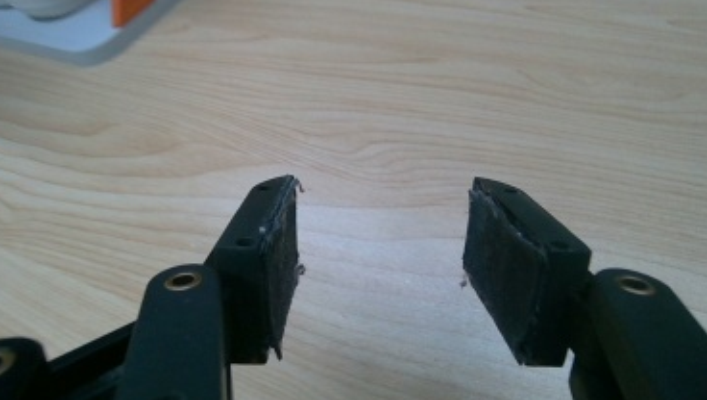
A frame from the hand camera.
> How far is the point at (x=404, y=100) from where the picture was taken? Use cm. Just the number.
22.0
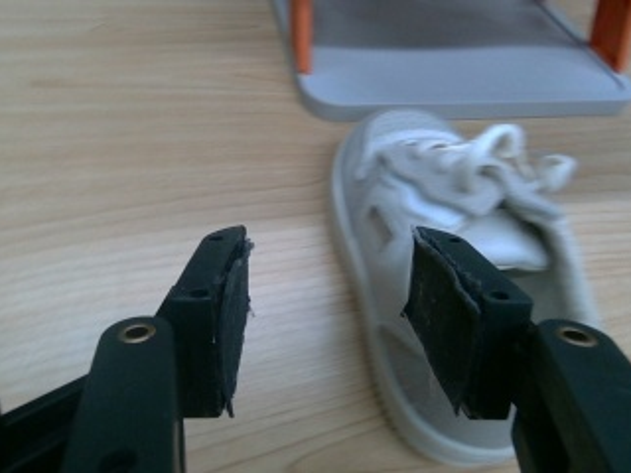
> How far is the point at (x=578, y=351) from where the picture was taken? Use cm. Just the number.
6.6
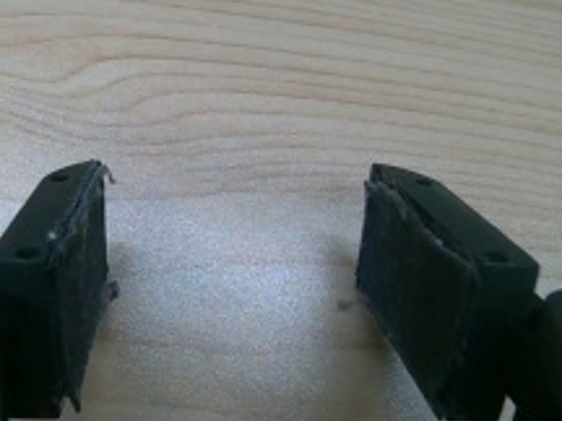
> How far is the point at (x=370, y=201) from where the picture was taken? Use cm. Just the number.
9.5
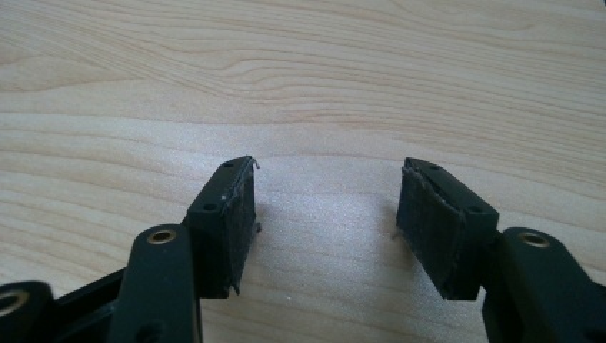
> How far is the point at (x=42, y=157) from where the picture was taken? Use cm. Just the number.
12.0
